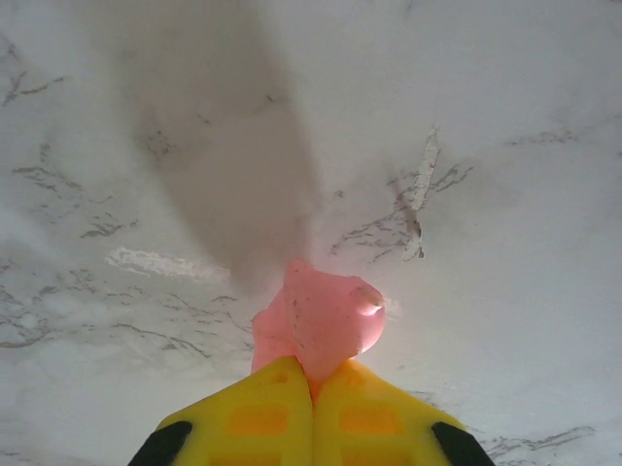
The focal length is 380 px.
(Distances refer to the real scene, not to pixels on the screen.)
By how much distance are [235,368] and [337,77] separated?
0.302 ft

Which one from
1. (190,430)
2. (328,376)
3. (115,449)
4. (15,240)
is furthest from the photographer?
(115,449)

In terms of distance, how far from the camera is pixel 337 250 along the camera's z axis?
10.9 cm

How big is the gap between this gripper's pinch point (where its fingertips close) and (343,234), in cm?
4.0

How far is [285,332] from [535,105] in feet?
0.283

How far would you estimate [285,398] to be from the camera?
0.237 feet

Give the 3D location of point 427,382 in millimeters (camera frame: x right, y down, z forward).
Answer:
(38, 47, 123)

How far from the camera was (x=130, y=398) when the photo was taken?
0.127 meters

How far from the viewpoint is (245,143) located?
10.0cm

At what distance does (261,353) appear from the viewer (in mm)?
109

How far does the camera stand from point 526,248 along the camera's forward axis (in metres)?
0.108

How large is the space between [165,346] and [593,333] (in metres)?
0.133

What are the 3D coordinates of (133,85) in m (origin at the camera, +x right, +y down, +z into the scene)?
(-0.045, -0.038, 0.096)

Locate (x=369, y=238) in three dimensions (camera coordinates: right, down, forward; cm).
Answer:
(1.7, 0.1, 10.8)

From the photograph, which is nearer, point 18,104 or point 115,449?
point 18,104

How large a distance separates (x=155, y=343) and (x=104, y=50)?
0.084 m

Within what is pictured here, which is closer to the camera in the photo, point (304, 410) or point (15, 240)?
point (304, 410)

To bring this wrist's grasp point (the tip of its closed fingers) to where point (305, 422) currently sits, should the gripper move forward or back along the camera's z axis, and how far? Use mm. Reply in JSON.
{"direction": "back", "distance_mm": 29}

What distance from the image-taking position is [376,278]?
11.2 cm

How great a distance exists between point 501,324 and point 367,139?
70 millimetres

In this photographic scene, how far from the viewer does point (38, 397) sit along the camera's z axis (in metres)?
0.128

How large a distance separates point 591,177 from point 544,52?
35mm

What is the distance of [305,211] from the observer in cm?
10.5

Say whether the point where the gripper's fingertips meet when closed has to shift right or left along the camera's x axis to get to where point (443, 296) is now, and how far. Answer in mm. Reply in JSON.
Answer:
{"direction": "right", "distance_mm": 39}

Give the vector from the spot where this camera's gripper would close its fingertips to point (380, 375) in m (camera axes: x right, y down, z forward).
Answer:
(0.022, 0.009, 0.029)

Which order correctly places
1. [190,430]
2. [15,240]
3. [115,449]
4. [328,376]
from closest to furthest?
1. [190,430]
2. [328,376]
3. [15,240]
4. [115,449]
